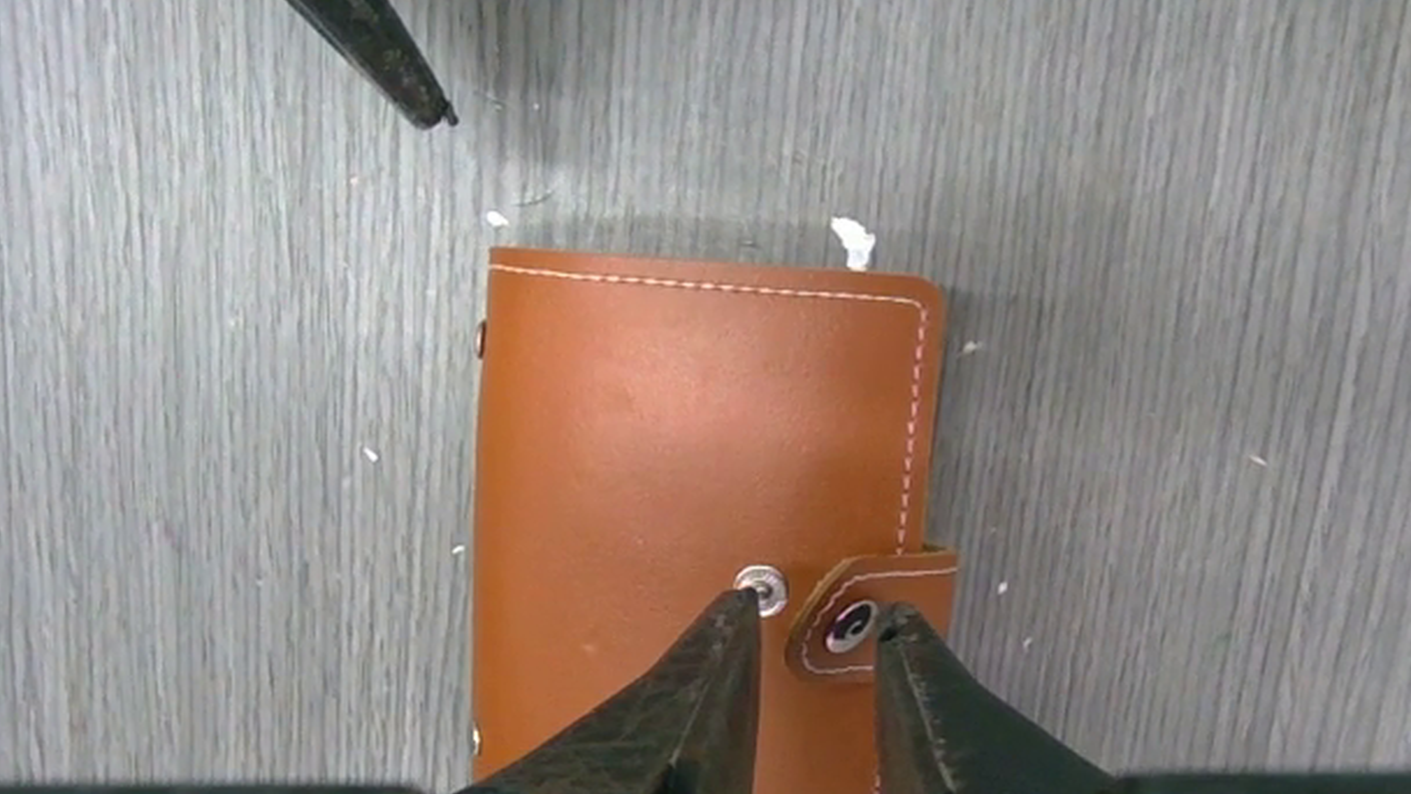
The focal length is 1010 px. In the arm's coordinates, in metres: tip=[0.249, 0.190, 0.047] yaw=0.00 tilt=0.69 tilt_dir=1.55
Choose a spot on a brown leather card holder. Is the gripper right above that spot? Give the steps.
Brown leather card holder: at (704, 430)
Where the gripper would land: (812, 606)
Error right in the picture ~ -0.017 m
Error up in the picture ~ 0.027 m
Picture right, in the arm's axes = (cos(yaw), sin(yaw)) = (cos(0.00), sin(0.00)) = (1.000, 0.000)
Picture up, in the arm's axes = (-sin(yaw), cos(yaw)) = (0.000, 1.000)
Move = error right * picture right + error up * picture up = -0.017 * (1.000, 0.000) + 0.027 * (0.000, 1.000) = (-0.017, 0.027) m
Target = tip + move = (0.249, 0.190) + (-0.017, 0.027) = (0.232, 0.217) m
Distance to move = sqrt((-0.017)**2 + 0.027**2) = 0.032 m
Lined up (within 0.02 m)? 0.032 >= 0.02, so no
